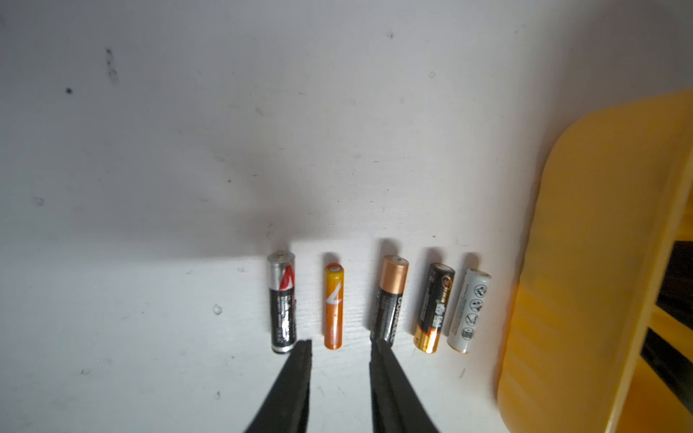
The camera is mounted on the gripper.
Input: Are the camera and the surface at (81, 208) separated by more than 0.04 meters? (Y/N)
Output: Y
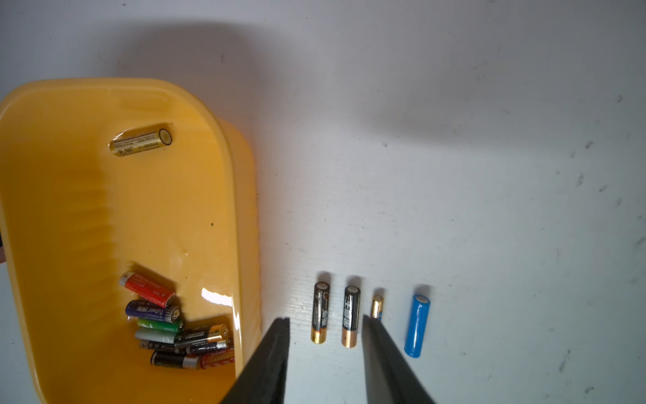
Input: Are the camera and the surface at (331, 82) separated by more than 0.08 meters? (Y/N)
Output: Y
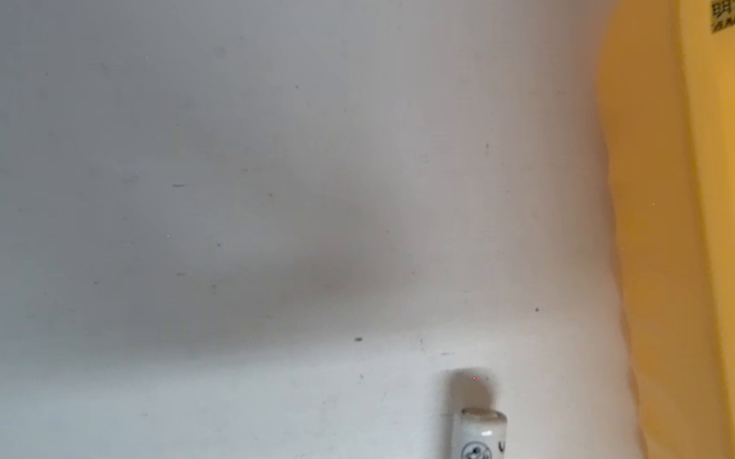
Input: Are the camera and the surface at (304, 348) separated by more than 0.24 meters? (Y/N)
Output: N
